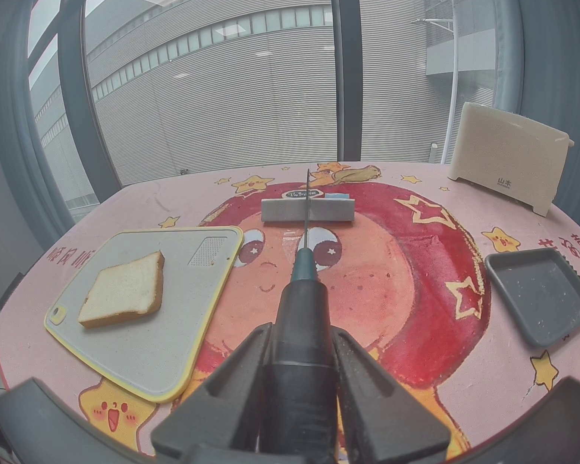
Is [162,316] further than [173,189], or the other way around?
[173,189]

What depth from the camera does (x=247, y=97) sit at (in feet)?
2.28

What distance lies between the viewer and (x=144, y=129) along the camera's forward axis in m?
0.81

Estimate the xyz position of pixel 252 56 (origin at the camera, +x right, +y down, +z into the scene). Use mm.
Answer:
(-159, -684, 589)

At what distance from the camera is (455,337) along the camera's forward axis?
0.333 feet

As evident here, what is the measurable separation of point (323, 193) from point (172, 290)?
238 millimetres

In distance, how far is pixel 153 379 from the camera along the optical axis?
0.10m

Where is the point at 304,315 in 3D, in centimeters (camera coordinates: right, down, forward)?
(0.5, 3.2, 7.1)

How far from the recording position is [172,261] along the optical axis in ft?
0.64

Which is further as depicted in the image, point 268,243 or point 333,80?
point 333,80

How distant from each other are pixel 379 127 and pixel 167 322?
86.2 centimetres

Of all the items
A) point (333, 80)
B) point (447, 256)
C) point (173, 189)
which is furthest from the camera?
point (333, 80)

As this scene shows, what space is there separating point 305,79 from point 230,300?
0.81 metres

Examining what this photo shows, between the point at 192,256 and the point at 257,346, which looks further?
the point at 192,256

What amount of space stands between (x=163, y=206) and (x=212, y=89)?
674 millimetres

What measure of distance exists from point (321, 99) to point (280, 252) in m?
0.74

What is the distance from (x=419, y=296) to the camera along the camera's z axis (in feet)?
0.45

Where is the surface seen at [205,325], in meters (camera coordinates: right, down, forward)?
(-0.065, 0.071, 0.135)

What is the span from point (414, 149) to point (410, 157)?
4.4 centimetres

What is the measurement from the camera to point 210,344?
125mm

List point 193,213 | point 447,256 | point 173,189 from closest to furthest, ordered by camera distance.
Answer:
1. point 447,256
2. point 193,213
3. point 173,189

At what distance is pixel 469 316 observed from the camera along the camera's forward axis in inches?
4.32

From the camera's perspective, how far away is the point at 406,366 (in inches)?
3.83
